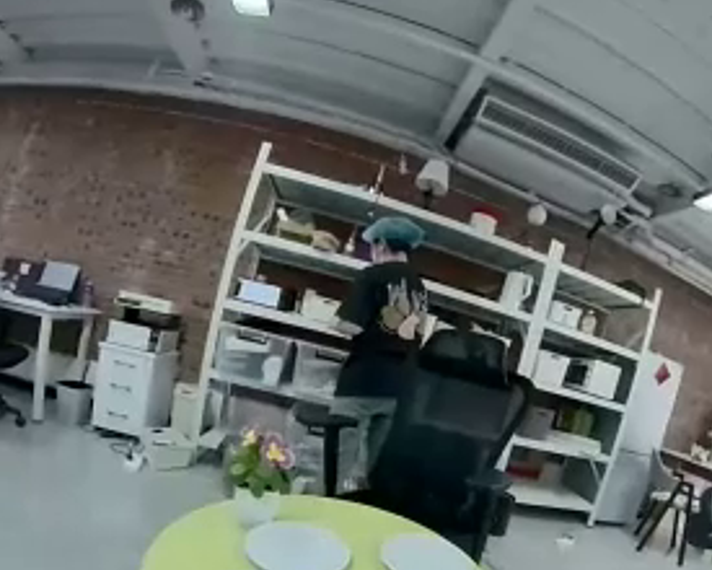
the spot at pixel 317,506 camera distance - 63.6 cm
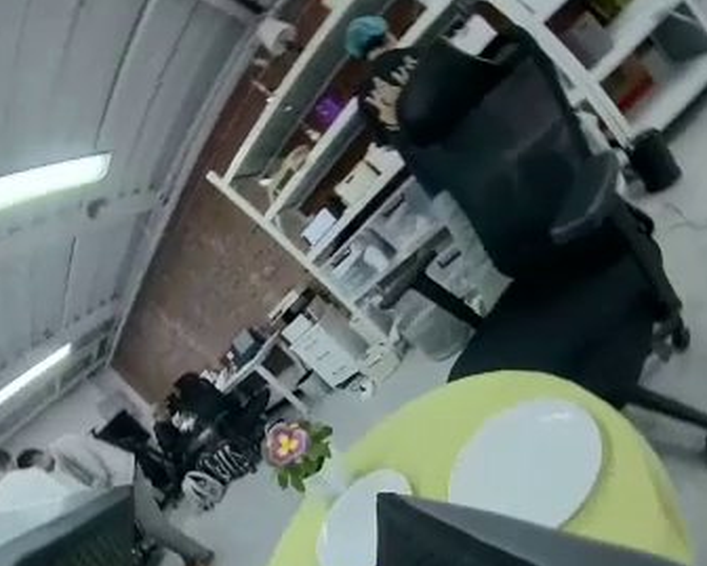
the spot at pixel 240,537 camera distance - 163.9 cm
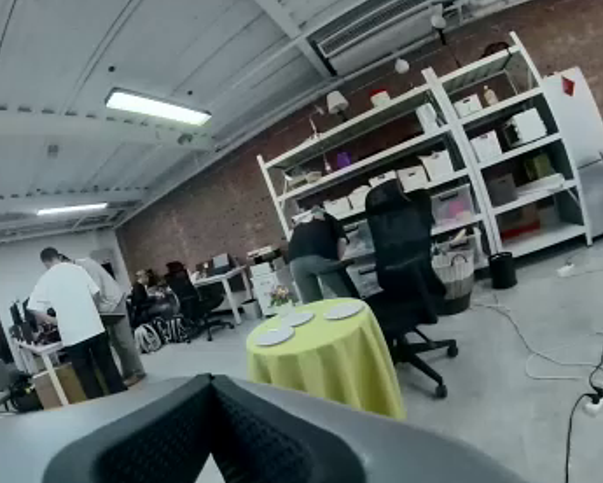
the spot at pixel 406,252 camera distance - 157.3 cm
